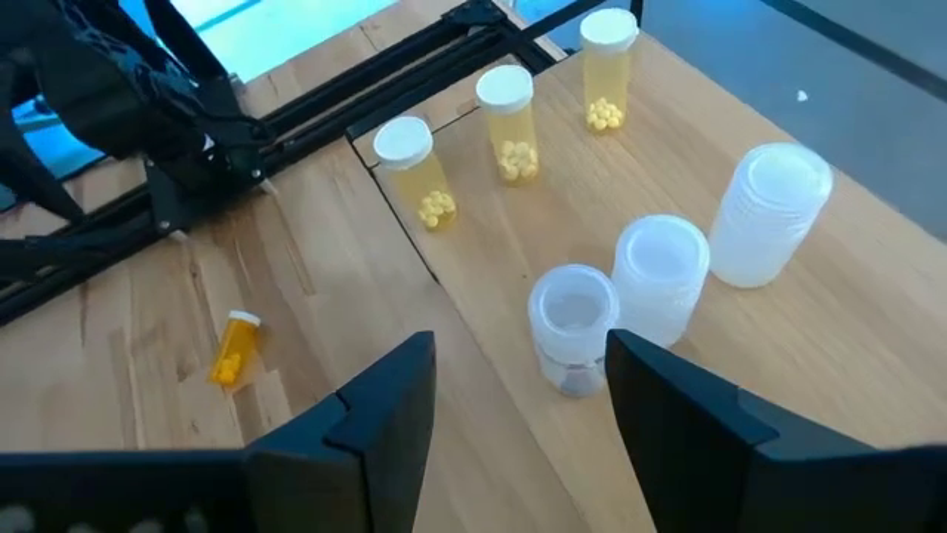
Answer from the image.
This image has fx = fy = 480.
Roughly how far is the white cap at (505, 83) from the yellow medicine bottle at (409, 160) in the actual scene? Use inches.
approx 2.3 in
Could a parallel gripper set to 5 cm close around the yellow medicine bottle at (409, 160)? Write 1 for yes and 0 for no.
1
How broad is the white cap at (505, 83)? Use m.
0.026 m wide.
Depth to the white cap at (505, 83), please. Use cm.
Somewhere near 22.4 cm.
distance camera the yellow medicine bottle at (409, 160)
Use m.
I'd estimate 0.219 m.
